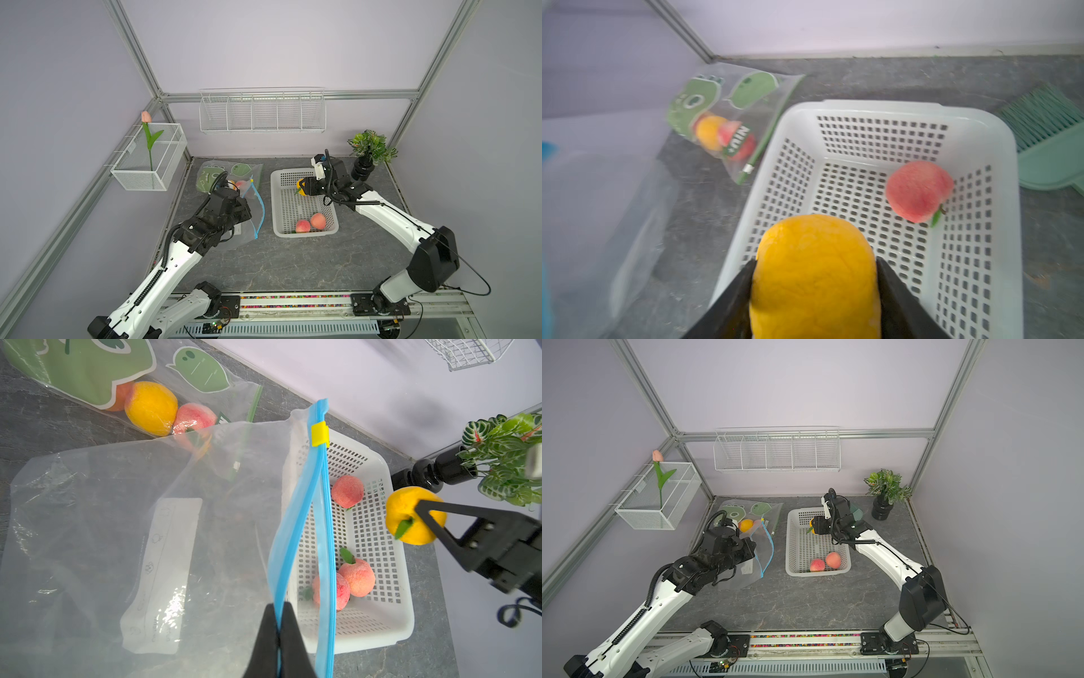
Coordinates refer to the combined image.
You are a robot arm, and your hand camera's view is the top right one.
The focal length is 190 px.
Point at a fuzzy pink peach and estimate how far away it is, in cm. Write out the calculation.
Pixel: (919, 190)
Edges: (908, 220), (928, 162)
Size in the image = sqrt((928 - 908)^2 + (220 - 162)^2) = 61 px
True size ≈ 7.2 cm
Distance from the camera = focal length * true size / size in the image = 190 * 7.2 / 61 = 22.4 cm
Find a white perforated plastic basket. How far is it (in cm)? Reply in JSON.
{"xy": [981, 123], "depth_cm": 18.9}
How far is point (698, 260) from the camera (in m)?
0.373
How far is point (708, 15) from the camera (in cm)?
50.3
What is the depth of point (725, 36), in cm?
55.3
